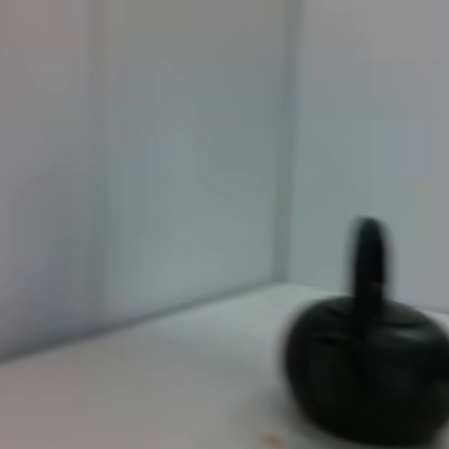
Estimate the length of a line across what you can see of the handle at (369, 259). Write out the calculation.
Physical size ~ 6.8 cm
Endpoints: (367, 312), (371, 218)
Size in pixels = sqrt((371 - 367)**2 + (312 - 218)**2) = 94 px
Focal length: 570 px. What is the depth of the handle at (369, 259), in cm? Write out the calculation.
Depth = focal length * physical size / size in pixels = 570 * 6.8 / 94 = 41.2 cm
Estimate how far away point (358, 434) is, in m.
0.398
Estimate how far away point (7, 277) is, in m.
0.524
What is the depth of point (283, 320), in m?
0.718
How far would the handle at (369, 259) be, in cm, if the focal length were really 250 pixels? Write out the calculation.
Depth = focal length * physical size / size in pixels = 250 * 6.8 / 94 = 18.1 cm
